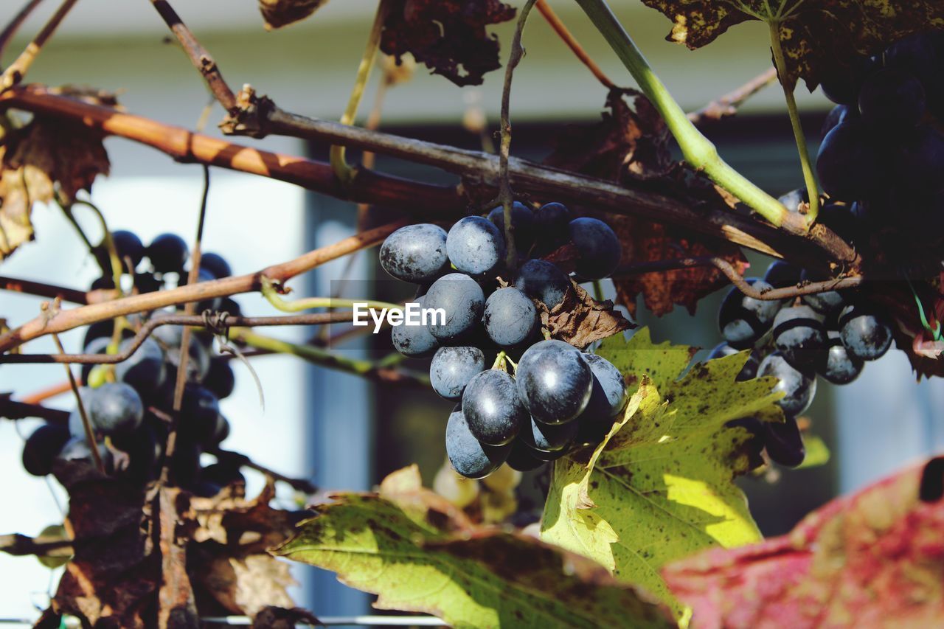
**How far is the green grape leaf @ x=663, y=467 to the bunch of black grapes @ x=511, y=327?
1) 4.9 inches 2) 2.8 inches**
2)

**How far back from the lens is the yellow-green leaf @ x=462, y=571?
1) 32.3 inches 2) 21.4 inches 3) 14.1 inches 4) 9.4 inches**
4)

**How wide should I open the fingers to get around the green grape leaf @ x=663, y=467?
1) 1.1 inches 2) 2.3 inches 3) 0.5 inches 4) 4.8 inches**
2)

